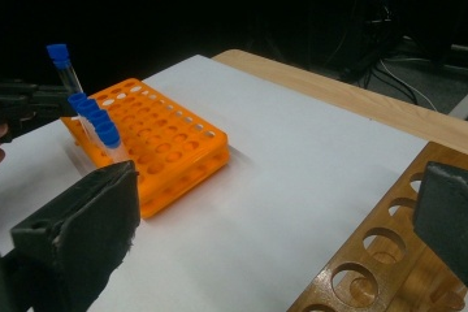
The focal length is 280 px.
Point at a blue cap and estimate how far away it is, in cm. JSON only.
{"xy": [105, 130], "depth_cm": 23.2}
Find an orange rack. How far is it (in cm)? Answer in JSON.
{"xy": [174, 144], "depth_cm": 31.2}
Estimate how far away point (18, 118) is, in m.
0.265
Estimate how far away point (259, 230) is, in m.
0.275
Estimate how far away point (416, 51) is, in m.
1.812
